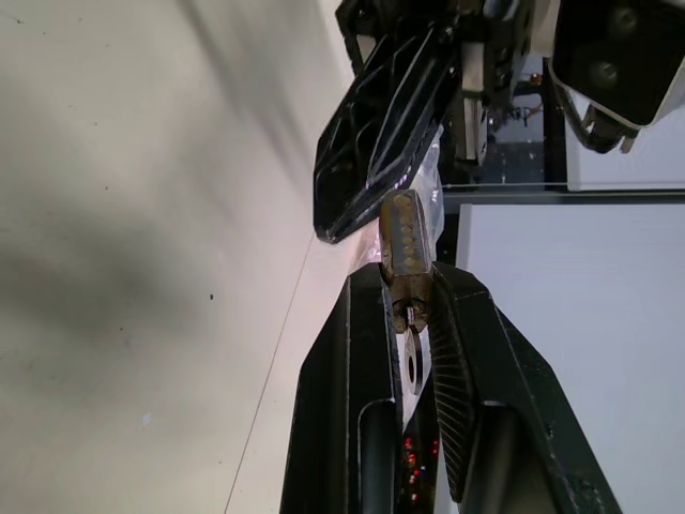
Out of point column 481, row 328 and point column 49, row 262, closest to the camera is point column 481, row 328.
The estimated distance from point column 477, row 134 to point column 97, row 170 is 13.3cm.
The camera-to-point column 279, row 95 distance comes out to 26.0cm.
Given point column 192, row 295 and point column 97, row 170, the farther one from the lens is point column 192, row 295.
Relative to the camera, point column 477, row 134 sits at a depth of 15.4cm.
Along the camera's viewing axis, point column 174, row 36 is 17.4cm out.
